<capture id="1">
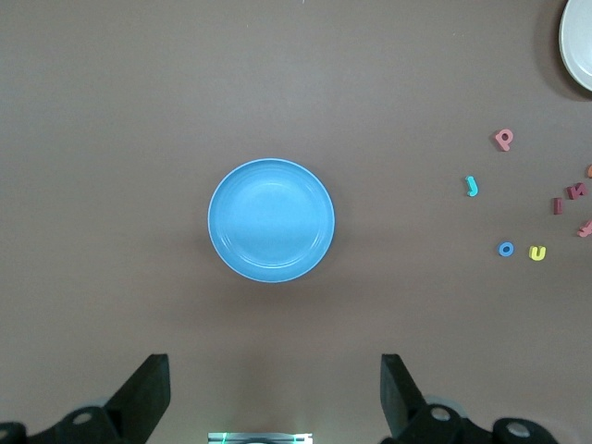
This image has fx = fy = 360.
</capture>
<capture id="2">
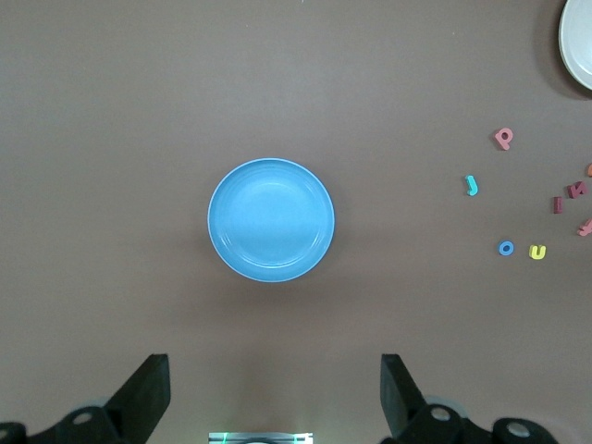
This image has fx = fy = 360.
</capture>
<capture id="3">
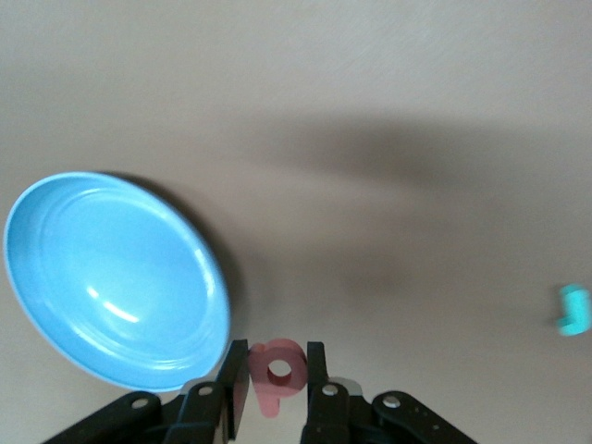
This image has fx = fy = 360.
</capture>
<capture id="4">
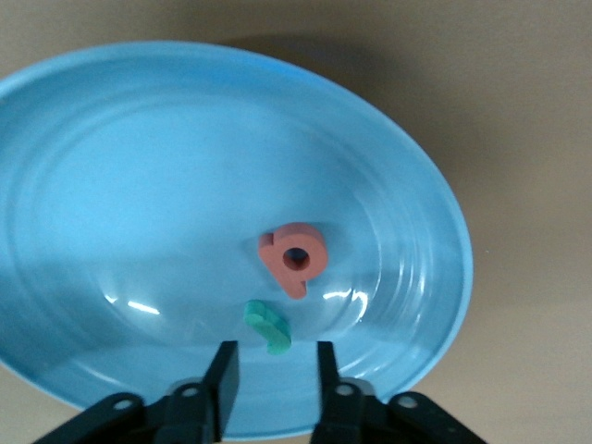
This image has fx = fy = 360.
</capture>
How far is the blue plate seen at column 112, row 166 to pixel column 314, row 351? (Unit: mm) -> Approx. 124mm.
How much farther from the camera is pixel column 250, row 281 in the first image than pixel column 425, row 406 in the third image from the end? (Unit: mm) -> 491mm.
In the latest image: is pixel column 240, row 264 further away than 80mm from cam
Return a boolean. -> True
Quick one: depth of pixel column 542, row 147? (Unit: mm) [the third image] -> Approx. 201mm.
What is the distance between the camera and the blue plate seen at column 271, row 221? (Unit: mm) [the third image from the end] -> Approx. 579mm.
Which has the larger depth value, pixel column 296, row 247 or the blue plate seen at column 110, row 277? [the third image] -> The blue plate seen at column 110, row 277.
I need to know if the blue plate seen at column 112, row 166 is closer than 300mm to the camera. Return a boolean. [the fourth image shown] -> True
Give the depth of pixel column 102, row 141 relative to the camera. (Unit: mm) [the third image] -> Approx. 261mm.
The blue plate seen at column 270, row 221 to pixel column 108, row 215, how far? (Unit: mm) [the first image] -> Approx. 261mm.
